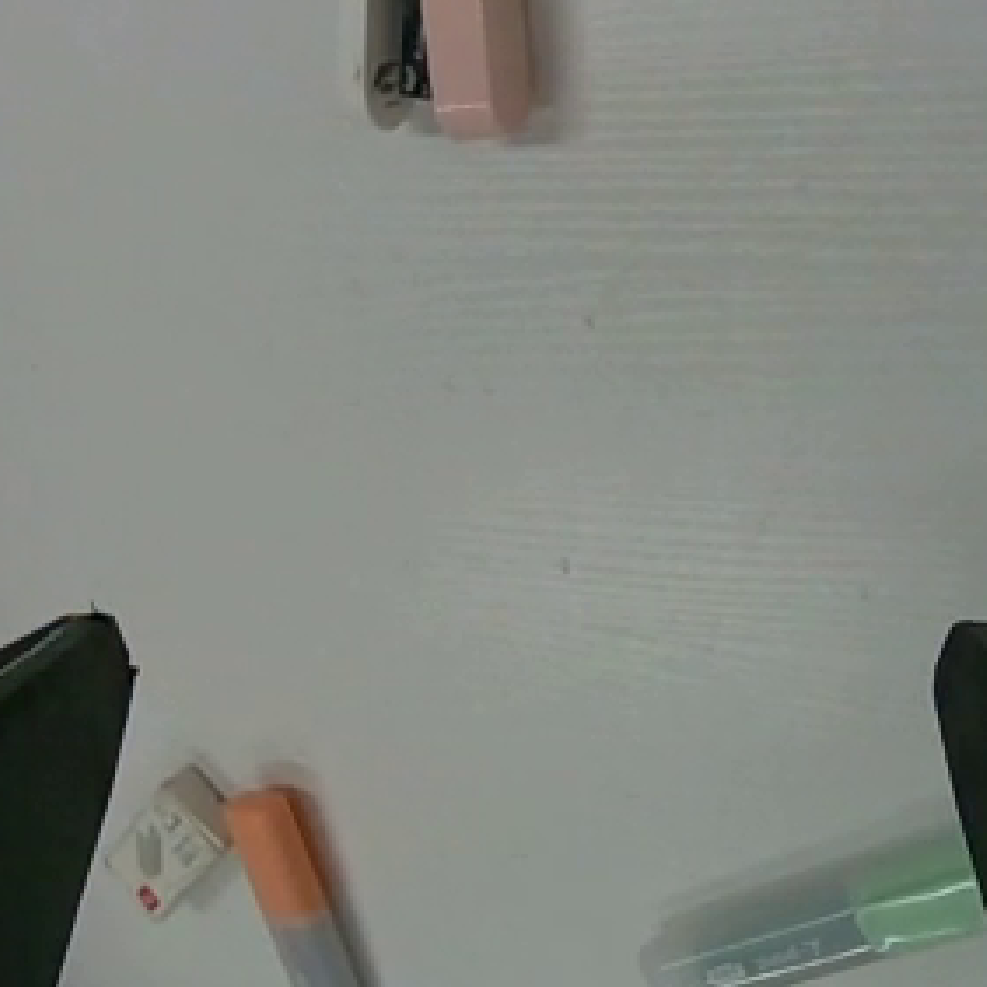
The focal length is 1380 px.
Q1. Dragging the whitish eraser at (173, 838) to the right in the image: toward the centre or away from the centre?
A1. toward the centre

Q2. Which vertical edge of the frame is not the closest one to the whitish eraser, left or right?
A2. right

